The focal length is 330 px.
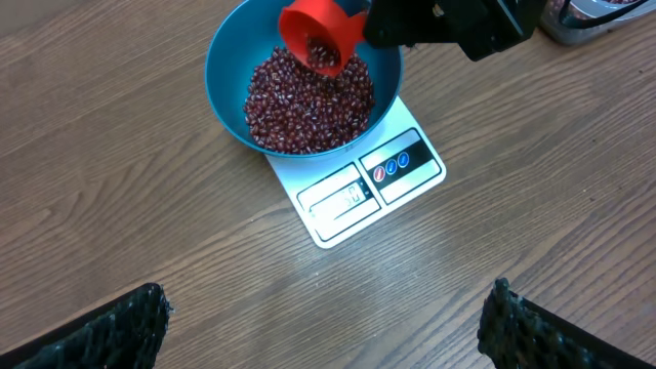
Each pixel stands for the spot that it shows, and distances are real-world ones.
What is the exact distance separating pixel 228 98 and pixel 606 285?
400 millimetres

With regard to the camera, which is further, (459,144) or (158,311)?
(459,144)

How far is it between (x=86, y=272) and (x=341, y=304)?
0.27m

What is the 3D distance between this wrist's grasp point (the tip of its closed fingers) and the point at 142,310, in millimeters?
48

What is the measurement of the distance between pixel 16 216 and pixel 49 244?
0.06m

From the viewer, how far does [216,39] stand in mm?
288

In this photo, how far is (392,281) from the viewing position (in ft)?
1.08

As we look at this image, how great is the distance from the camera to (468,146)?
358 mm

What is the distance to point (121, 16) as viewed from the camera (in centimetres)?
42.9

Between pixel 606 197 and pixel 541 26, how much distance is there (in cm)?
20.8

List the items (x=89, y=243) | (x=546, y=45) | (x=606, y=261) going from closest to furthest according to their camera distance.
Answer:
(x=606, y=261)
(x=89, y=243)
(x=546, y=45)

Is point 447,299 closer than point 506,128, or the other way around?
point 447,299

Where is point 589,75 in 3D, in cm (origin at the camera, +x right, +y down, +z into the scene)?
(29.2, -12.4, 36.9)

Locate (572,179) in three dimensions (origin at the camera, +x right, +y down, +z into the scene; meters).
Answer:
(0.253, -0.006, 0.342)

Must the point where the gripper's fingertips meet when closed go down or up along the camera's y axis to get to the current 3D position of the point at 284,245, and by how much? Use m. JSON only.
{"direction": "down", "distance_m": 0.028}

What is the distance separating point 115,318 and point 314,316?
0.27m

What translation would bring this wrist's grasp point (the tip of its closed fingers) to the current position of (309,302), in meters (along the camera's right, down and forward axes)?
(-0.019, 0.082, 0.233)

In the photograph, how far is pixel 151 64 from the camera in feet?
1.34

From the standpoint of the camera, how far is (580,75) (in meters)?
0.37

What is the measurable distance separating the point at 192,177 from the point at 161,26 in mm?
212

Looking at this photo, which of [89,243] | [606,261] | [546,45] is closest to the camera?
[606,261]

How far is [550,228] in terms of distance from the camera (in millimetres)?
332

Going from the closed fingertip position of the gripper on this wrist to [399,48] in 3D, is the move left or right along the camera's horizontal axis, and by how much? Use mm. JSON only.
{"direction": "right", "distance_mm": 59}

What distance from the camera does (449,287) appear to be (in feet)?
1.06

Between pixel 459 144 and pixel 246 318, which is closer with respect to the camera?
pixel 246 318

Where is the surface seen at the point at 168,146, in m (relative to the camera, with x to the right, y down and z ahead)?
(-0.184, -0.046, 0.380)

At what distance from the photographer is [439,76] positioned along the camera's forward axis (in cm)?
38.0
